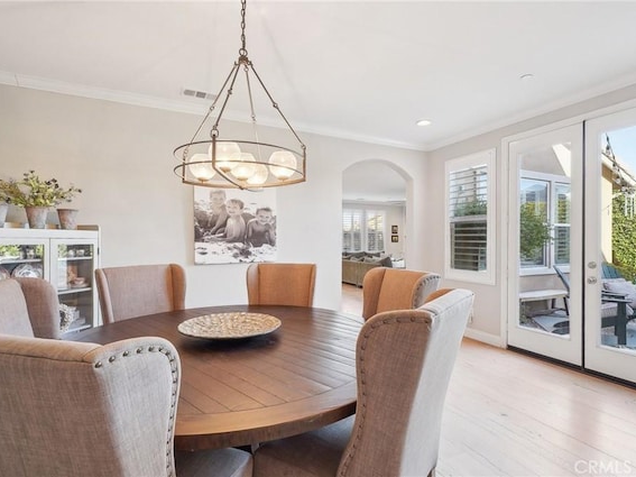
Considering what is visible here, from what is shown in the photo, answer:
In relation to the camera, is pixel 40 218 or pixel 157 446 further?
pixel 40 218

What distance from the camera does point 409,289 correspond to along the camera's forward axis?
2116 millimetres

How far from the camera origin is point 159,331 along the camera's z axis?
1767 mm

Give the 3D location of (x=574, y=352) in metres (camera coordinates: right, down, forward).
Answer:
(2.42, 1.08, 3.20)

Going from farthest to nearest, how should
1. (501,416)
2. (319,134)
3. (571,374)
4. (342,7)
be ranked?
(319,134) → (571,374) → (501,416) → (342,7)

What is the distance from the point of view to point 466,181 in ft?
14.3

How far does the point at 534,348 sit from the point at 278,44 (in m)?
3.76

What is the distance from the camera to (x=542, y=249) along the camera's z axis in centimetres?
355

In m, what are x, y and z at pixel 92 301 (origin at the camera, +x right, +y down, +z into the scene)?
(-1.83, 0.51, 2.78)

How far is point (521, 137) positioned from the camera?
3692mm

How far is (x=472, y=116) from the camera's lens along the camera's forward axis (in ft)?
12.2

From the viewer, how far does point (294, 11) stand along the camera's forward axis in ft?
6.54

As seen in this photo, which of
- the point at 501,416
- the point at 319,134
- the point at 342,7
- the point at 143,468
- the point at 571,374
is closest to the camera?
the point at 143,468

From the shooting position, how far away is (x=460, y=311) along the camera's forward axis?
42.2 inches

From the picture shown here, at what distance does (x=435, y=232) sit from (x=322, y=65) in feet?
9.70

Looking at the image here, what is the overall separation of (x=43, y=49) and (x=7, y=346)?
2.73 metres

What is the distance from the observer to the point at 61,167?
294 centimetres

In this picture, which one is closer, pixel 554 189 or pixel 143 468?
pixel 143 468

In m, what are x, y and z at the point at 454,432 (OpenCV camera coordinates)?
(0.90, 1.27, 2.23)

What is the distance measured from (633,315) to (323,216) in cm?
304

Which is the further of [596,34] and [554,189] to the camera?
[554,189]

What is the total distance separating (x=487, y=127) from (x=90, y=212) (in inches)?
168

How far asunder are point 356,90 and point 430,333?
106 inches
